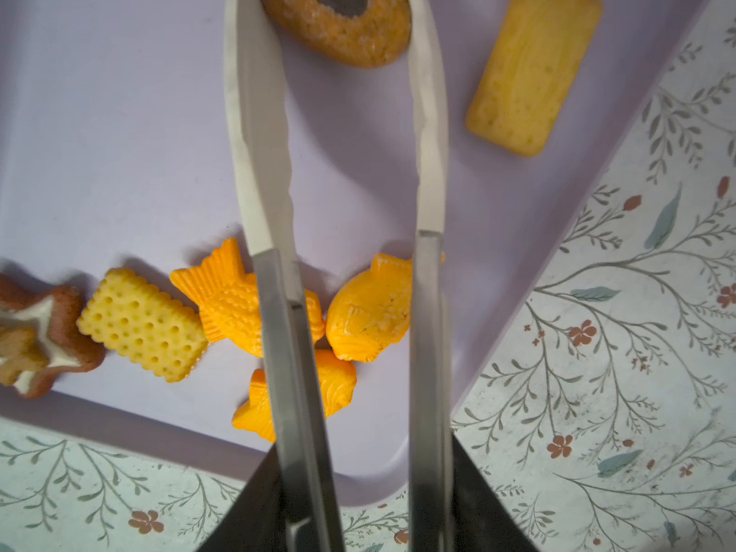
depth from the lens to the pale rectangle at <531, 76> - 120 millimeters
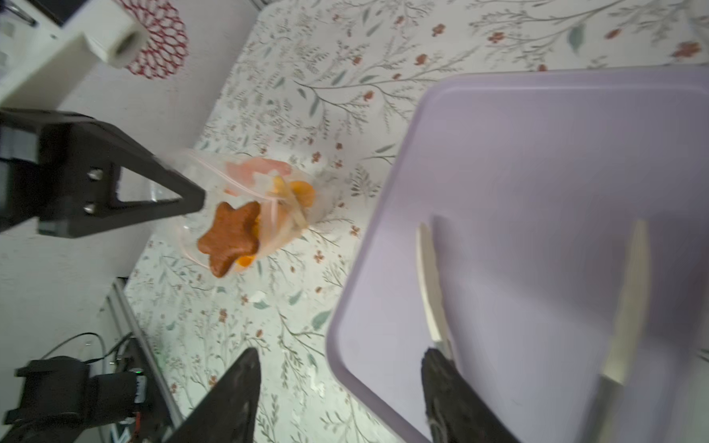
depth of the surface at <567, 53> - 245 millimeters
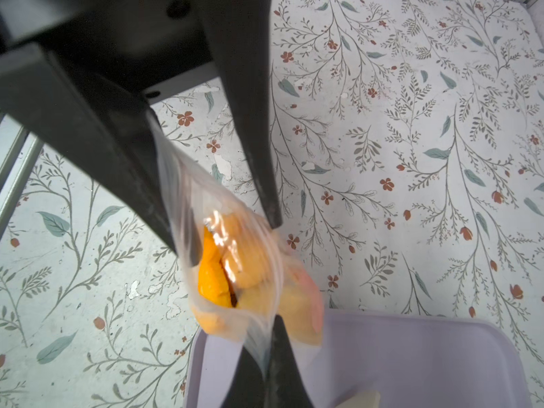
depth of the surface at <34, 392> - 174 millimeters
